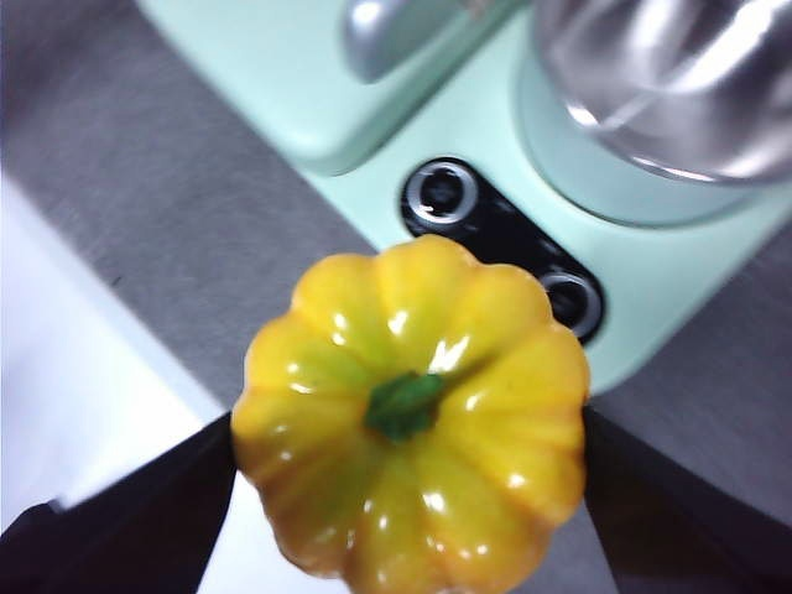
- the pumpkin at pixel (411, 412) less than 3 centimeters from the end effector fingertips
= Yep
